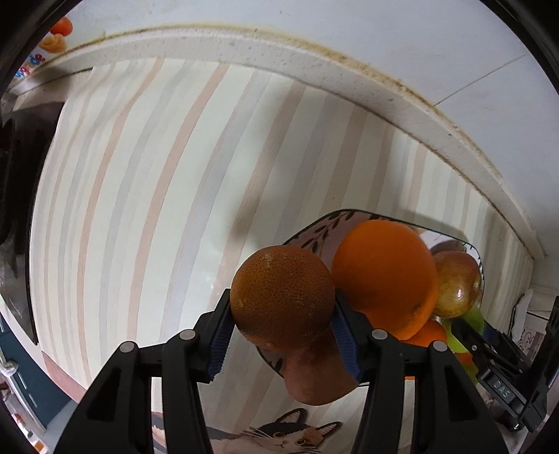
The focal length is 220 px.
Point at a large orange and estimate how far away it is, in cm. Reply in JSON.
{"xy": [383, 267], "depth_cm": 11.2}
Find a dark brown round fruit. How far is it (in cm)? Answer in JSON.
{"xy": [282, 300], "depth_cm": 8.6}
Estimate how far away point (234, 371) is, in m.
0.172
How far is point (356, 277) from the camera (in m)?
0.119
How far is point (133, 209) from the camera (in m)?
0.156
